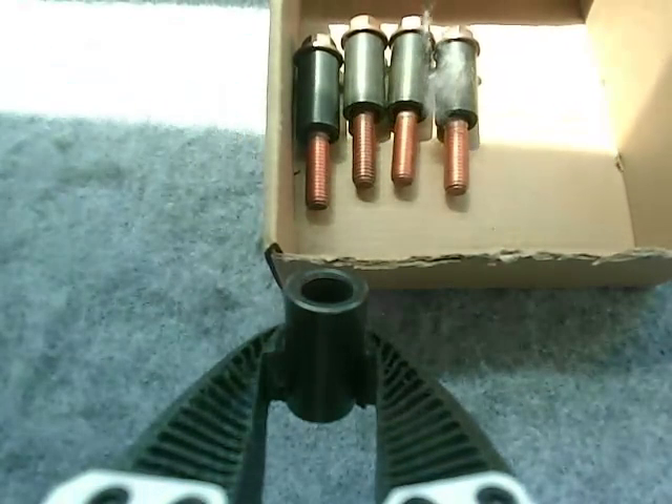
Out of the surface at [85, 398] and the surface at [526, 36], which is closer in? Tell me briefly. The closer one is the surface at [85, 398].
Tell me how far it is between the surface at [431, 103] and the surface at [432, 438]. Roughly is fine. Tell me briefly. About 144 mm, straight-line.
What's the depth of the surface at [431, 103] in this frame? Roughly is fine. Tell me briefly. It's 194 mm away.
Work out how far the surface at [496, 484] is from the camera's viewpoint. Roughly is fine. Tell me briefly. I'd say 75 mm.
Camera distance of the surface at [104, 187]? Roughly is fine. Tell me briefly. Close to 189 mm.
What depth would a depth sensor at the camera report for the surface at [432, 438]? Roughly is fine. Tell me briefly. I'd say 88 mm.
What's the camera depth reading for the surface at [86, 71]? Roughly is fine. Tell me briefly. Roughly 206 mm from the viewpoint.
